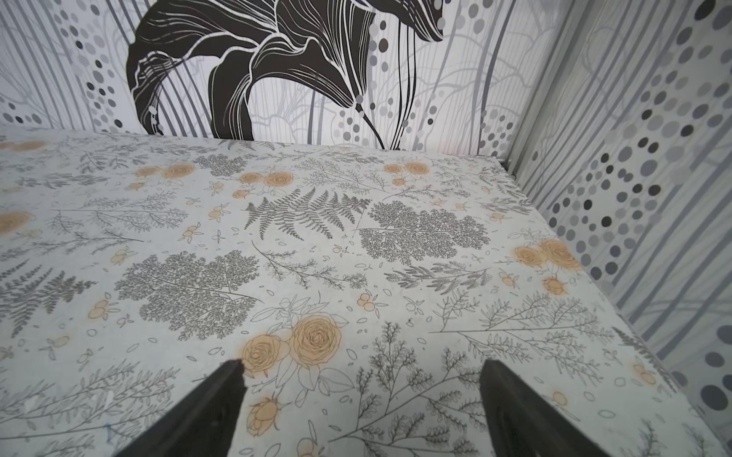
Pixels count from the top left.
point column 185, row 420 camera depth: 0.066 m.
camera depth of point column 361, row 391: 0.174 m.
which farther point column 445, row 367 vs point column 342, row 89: Point column 342, row 89.
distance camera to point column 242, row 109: 0.426 m.
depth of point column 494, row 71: 0.395 m.
